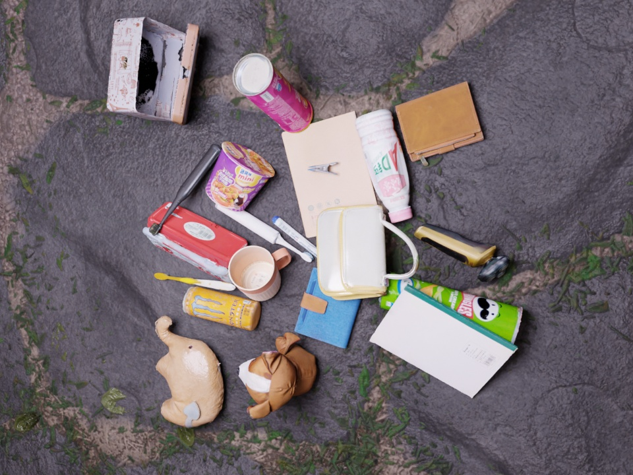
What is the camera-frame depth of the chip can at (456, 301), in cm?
105.5
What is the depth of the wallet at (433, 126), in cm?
105.9
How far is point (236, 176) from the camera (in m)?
1.09
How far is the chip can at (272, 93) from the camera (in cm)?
104.4
